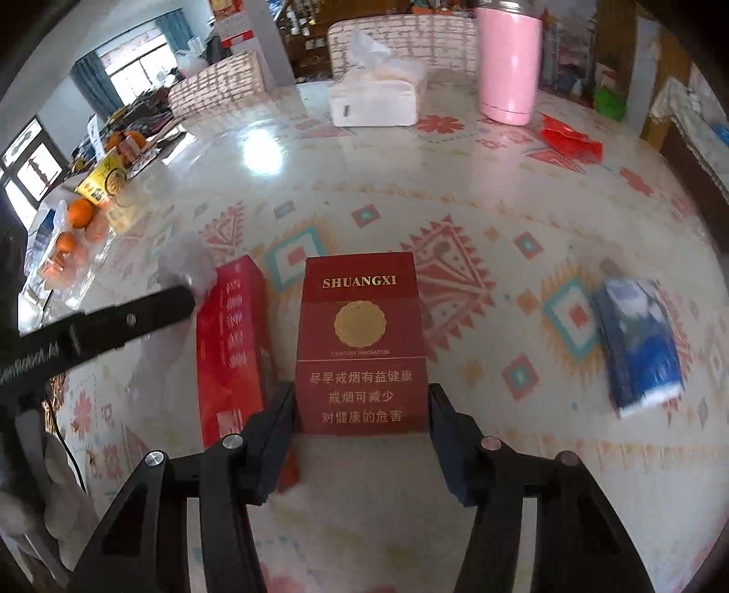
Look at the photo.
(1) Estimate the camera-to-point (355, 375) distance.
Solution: It's about 0.099 m away.
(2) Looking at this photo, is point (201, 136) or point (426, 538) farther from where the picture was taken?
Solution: Point (201, 136), I'd say.
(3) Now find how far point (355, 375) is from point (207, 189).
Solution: Approximately 0.295 m.
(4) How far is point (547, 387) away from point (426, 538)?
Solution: Roughly 0.096 m.
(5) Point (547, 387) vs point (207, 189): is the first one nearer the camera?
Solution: Yes.
